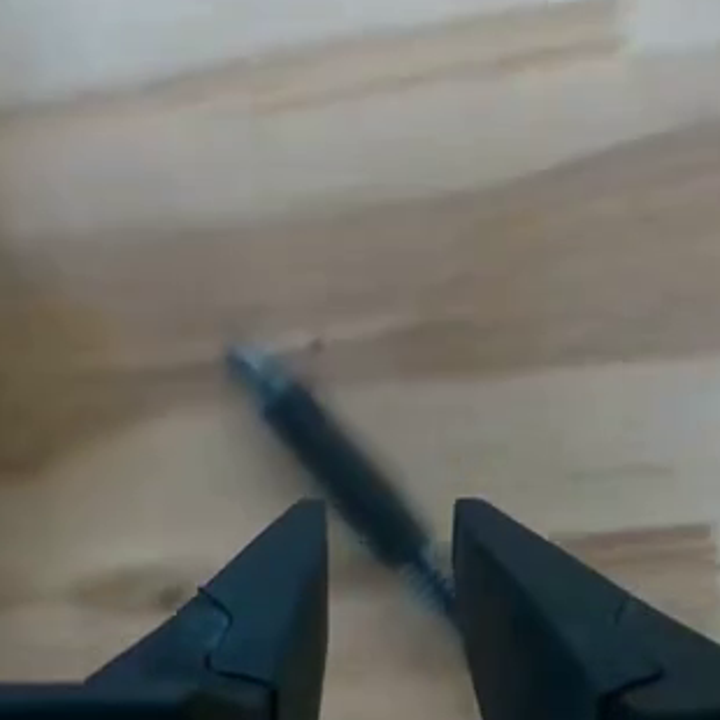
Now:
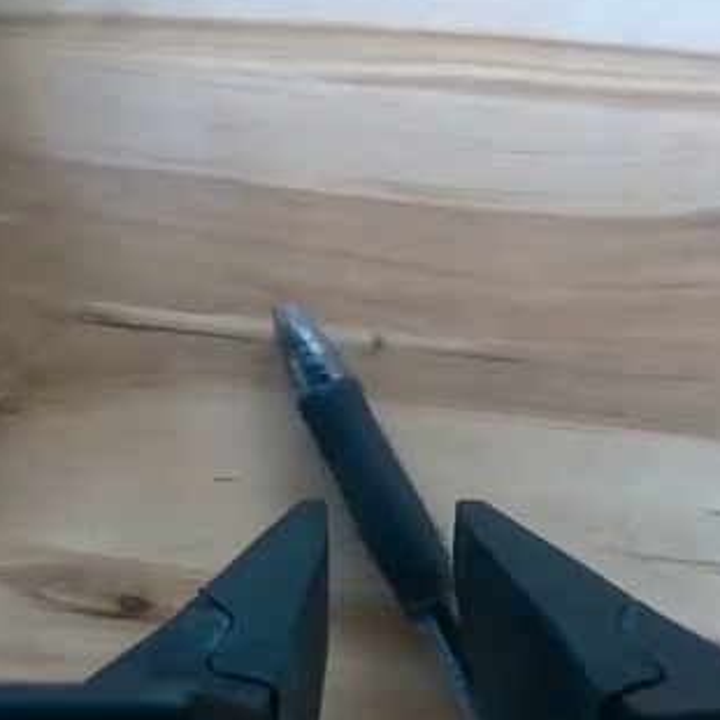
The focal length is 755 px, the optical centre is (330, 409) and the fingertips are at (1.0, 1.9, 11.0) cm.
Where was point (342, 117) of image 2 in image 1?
[242, 147]
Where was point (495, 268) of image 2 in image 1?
[405, 251]
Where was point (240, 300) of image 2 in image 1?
[199, 330]
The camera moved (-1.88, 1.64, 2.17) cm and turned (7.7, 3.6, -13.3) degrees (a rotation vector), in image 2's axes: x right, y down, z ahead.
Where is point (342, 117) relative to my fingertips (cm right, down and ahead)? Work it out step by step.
Match in image 1: (242, 147)
Lens distortion: small
Corrected for the turn = (242, 147) rotated by (-7.7, -3.6, 13.3) degrees = (248, 236)
Shift in y = 236 - 117 = 119 px
Pixels from centre = 236 - 409 = -173 px
Depth = (focal length · move down - pixels from centre · move ahead) / shift = (755 · 1.64 - (-173) · 2.17) / 119 = (1238.2 - (-375.41)) / 119 = 1613.61 / 119 = 13.6 cm
Right of the camera = (x - centre x) · depth / focal length = (342 - 330) · 13.6 / 755 = 0.2 cm
Down from the camera = (y - centre y) · depth / focal length = (117 - 409) · 13.6 / 755 = -5.3 cm
Offset = (right, down, depth) - fingertips = (0.2, -5.3, 13.6) - (1.0, 1.9, 11.0) = (-0.8, -7.2, 2.6) cm
Is that point where the fingertips would close? no
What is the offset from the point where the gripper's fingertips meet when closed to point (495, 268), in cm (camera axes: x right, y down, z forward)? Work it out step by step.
Match in image 1: (405, 251)
Lens distortion: small
Corrected for the turn = (405, 251) rotated by (-7.7, -3.6, 13.3) degrees = (379, 370)
Shift in x = 379 - 495 = -116 px
Pixels from centre = 379 - 330 = 49 px
Depth = (focal length · move right - pixels from centre · move ahead) / shift = (755 · (-1.88) - 49 · 2.17) / (-116) = (-1419.4 - 106.33) / (-116) = -1525.73 / (-116) = 13.2 cm
Right of the camera = (x - centre x) · depth / focal length = (495 - 330) · 13.2 / 755 = 2.9 cm
Down from the camera = (y - centre y) · depth / focal length = (268 - 409) · 13.2 / 755 = -2.5 cm
Offset = (right, down, depth) - fingertips = (2.9, -2.5, 13.2) - (1.0, 1.9, 11.0) = (1.9, -4.4, 2.2) cm
Is that point where the fingertips would close? no
